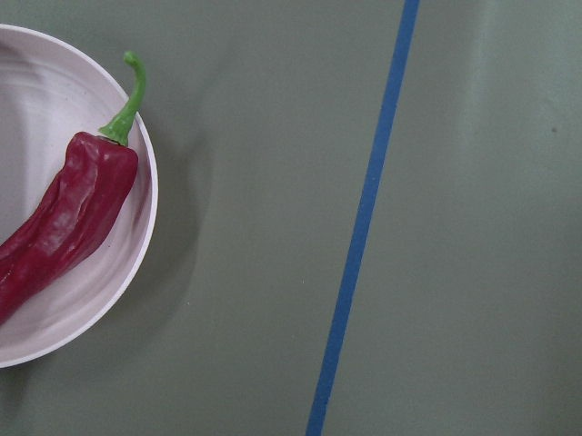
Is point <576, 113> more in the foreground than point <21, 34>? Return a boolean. False
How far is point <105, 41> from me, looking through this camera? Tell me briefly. Along the camera's viewing axis, point <105, 41> is 27.6 cm out.
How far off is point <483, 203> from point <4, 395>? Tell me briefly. Point <4, 395> and point <483, 203> sit about 33.3 cm from each other.
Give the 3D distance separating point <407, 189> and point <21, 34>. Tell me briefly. The distance separating point <407, 189> and point <21, 34> is roughly 25.5 cm.
